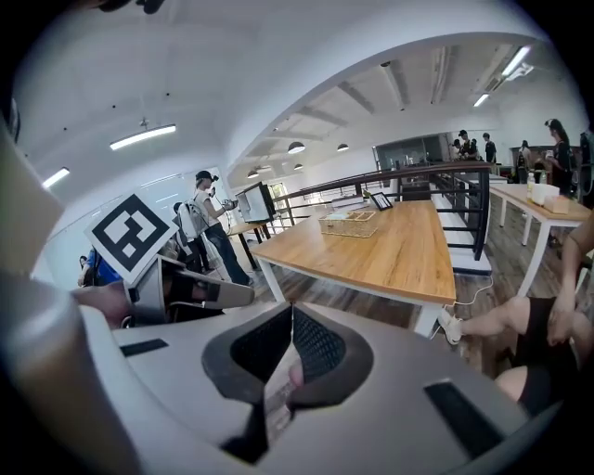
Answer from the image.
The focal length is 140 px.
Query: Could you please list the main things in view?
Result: In view are a gripper, a black-and-white square marker, wooden-topped tables, a wire basket, a dark railing, ceiling lights and several people.
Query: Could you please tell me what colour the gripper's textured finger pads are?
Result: Black
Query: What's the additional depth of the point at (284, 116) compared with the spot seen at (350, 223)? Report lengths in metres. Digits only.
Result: 1.05
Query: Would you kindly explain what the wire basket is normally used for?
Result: It is normally used for holding and organising small items.
